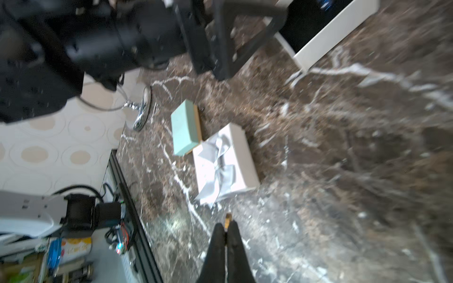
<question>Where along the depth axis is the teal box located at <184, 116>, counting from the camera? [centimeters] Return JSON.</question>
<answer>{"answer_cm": 27.3}</answer>
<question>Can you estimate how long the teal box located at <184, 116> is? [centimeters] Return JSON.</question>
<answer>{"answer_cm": 8.5}</answer>
